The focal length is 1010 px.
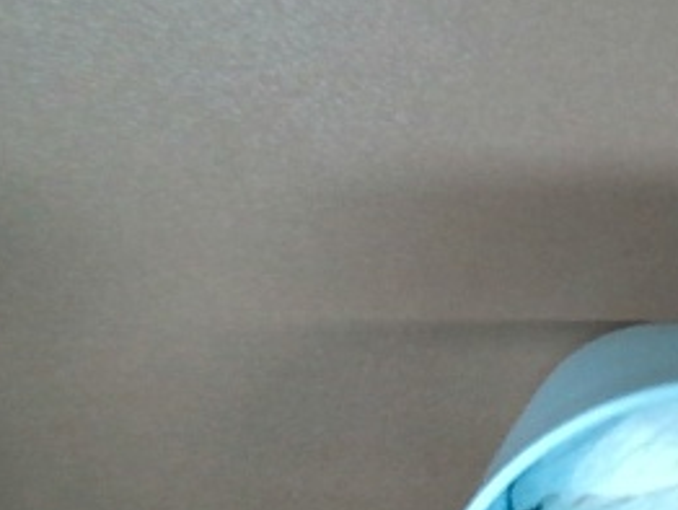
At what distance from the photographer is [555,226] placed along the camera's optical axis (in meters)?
0.19

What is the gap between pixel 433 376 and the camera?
198mm

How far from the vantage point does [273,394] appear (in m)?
0.20

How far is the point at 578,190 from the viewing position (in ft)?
0.62

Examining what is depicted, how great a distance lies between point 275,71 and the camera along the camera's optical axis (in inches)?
7.75

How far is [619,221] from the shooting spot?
18.7cm

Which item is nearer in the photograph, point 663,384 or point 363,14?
point 663,384

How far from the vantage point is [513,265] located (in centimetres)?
19.2

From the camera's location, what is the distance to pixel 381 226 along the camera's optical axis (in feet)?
0.64

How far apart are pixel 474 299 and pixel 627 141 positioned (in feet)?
0.14

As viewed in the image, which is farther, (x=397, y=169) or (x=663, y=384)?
(x=397, y=169)

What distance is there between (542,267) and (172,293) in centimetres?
7.2

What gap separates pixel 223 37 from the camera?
7.80 inches

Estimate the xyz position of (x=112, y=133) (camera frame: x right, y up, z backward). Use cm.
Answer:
(-4.1, 2.2, -20.5)

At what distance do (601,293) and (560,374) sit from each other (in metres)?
0.02

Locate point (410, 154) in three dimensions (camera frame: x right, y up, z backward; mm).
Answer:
(14, 19, -193)

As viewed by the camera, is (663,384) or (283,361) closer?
(663,384)

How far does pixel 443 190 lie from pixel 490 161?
0.034 feet

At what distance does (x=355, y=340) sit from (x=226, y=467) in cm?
3.8

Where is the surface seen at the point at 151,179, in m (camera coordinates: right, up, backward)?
(-0.035, 0.014, -0.204)
